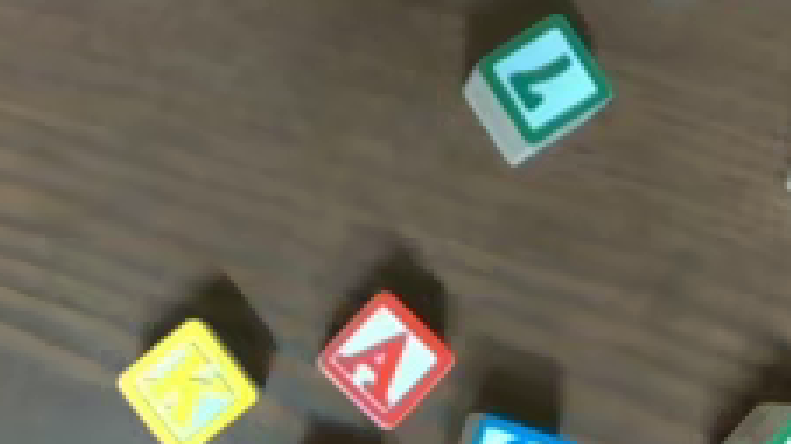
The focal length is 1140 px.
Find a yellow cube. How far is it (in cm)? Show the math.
Pixel: (187, 389)
Opposite edges: (154, 346), (219, 428)
Apparent span = sqrt((219 - 154)^2 + (428 - 346)^2) = 105 px
True span ≈ 3.0 cm
Depth = focal length * true span / apparent span = 1140 * 3.0 / 105 = 32.6 cm
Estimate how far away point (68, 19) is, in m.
0.365
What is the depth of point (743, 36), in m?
0.359
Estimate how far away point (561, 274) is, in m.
0.357
